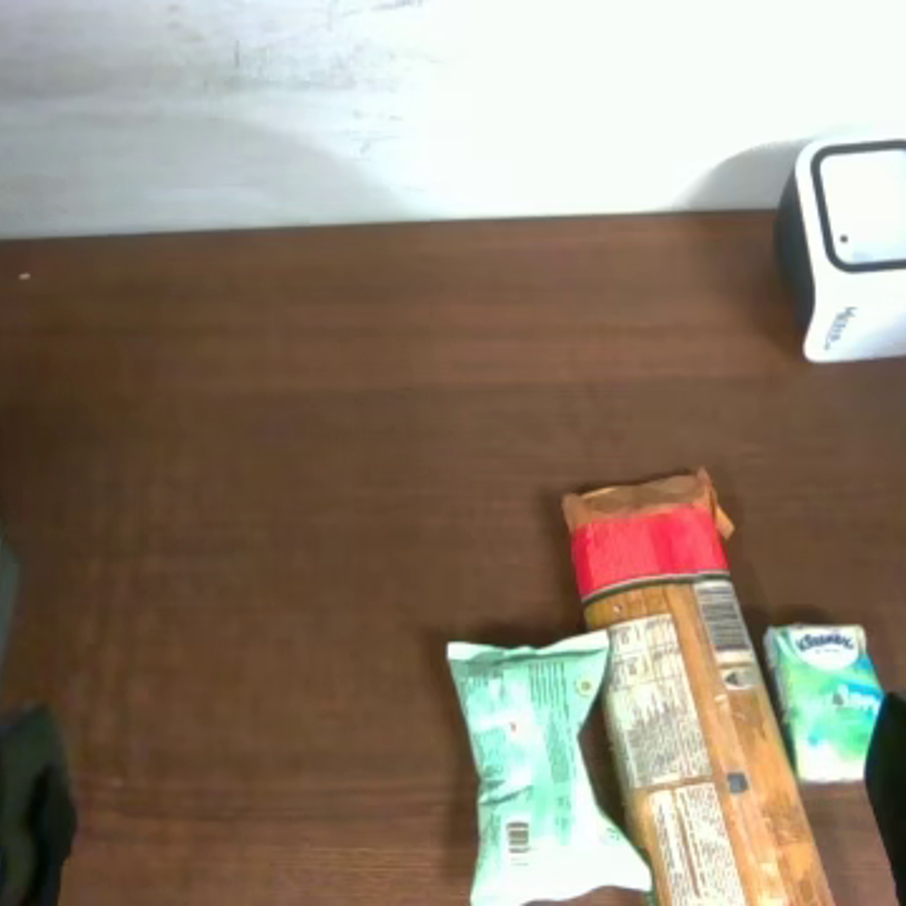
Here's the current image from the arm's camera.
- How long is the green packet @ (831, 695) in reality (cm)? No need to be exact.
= 8
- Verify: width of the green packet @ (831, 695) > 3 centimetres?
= yep
